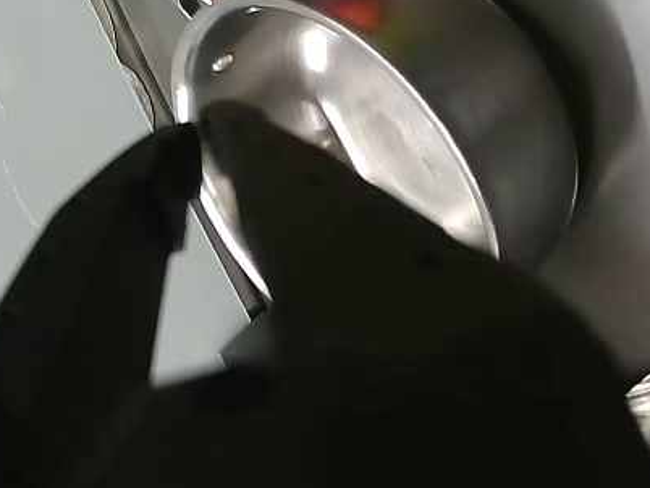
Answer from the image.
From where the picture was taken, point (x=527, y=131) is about 28 cm away.
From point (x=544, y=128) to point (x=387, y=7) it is 8 cm.
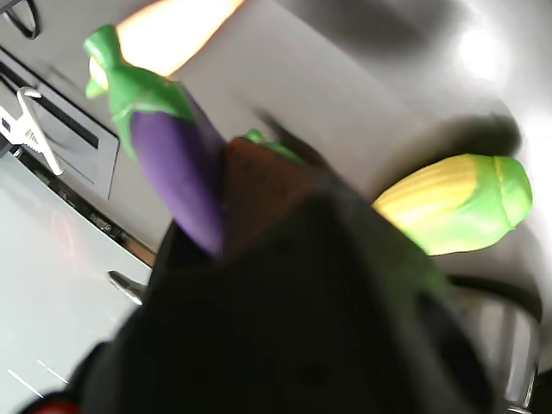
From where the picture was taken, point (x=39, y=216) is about 45 cm away.
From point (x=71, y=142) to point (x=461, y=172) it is 37 cm.
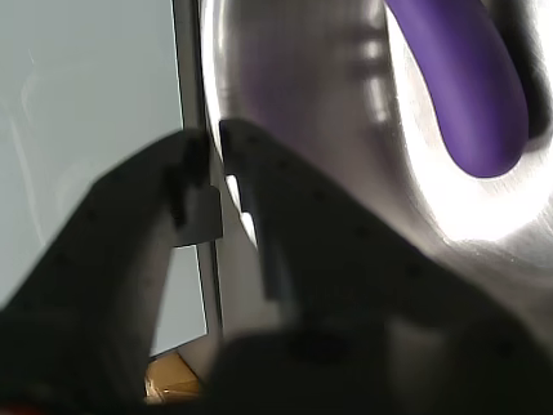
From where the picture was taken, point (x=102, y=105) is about 44 cm away.
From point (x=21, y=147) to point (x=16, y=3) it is 12 cm.
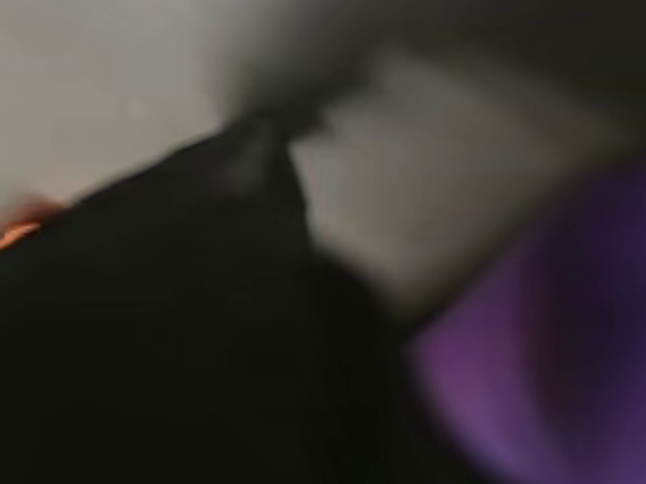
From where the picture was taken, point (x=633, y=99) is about 10 cm away.
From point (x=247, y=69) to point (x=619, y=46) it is 4 cm.
